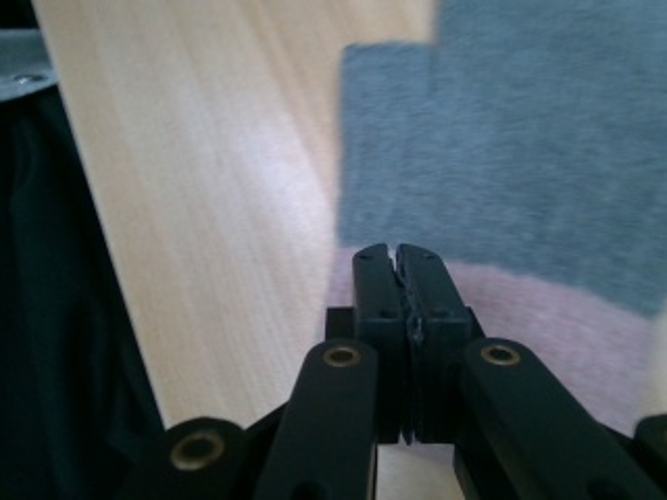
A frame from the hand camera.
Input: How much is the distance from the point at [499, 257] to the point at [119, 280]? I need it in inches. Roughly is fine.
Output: 5 in
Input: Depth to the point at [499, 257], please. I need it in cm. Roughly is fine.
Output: 13 cm
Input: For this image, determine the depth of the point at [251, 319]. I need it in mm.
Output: 150 mm
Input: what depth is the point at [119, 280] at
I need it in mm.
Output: 168 mm
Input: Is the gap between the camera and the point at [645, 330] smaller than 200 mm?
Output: yes
